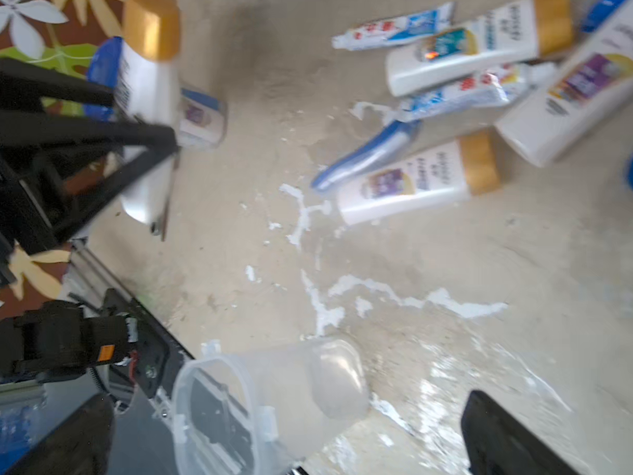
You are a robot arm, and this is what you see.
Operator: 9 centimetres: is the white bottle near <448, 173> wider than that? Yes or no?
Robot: No
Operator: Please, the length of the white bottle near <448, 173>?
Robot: 11.7 centimetres
